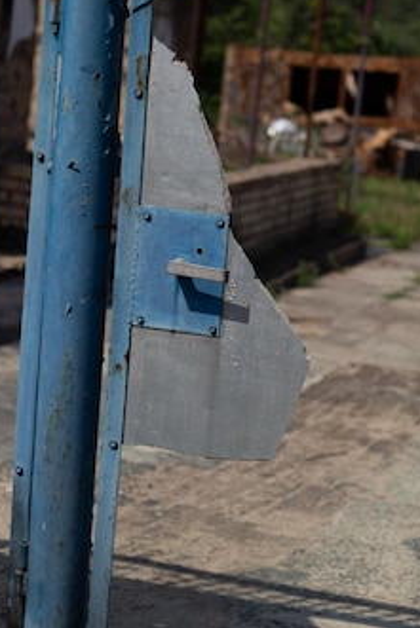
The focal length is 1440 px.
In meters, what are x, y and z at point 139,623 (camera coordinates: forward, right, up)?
(4.45, -0.21, -0.95)

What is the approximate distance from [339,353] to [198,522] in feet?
12.5

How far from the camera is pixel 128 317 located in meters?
3.33

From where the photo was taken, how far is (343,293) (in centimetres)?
1191

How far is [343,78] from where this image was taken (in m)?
25.7

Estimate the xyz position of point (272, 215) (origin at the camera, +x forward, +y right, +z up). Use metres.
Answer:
(12.93, 0.56, 0.89)

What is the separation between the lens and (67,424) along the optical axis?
10.8 ft

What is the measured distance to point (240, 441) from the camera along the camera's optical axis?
331 centimetres

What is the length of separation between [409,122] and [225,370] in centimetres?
2273

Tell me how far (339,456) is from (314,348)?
2.61m

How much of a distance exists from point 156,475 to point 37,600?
2851mm

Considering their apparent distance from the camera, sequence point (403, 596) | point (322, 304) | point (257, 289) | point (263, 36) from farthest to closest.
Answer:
point (263, 36)
point (322, 304)
point (403, 596)
point (257, 289)

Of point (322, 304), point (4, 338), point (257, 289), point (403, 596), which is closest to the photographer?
point (257, 289)

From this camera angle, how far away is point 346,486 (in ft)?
20.4

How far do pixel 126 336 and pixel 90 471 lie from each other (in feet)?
1.05

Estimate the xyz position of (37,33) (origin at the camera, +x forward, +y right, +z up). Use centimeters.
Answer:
(1534, -184, 299)

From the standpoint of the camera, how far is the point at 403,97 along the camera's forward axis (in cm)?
2584

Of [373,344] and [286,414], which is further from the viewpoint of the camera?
[373,344]

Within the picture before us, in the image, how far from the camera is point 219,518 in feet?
18.4

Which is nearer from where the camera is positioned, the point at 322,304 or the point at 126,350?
the point at 126,350

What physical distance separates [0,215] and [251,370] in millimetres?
8347

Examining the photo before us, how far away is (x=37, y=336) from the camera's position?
3.41 m

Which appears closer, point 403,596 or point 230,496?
point 403,596
